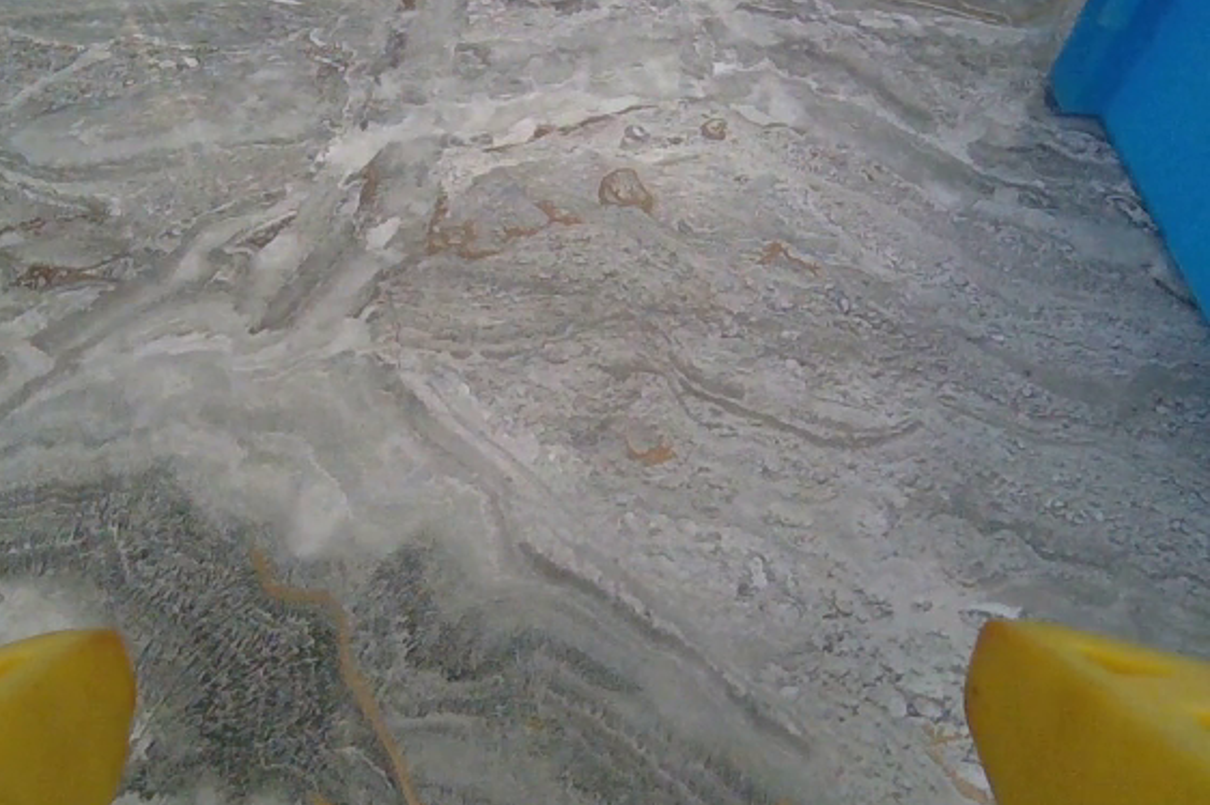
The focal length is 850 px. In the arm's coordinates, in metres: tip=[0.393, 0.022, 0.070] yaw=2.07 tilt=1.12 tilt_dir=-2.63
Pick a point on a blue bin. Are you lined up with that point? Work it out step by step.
Blue bin: pixel (1131, 69)
Spot straight below the gripper: (547, 781)
Gap right in the image ≈ 0.144 m
Gap up in the image ≈ 0.153 m
Image right, in the arm's axes = (cos(yaw), sin(yaw)) = (cos(2.07), sin(2.07)) = (-0.479, 0.878)
Image up, in the arm's axes = (-sin(yaw), cos(yaw)) = (-0.878, -0.479)
Move = gap right * image right + gap up * image up = 0.144 * (-0.479, 0.878) + 0.153 * (-0.878, -0.479) = (-0.203, 0.053) m
Target = tip + move = (0.393, 0.022) + (-0.203, 0.053) = (0.190, 0.075) m
Length of the move = sqrt((-0.203)^2 + 0.053^2) = 0.210 m
Lined up (within 0.02 m)? 0.210 >= 0.02, so no
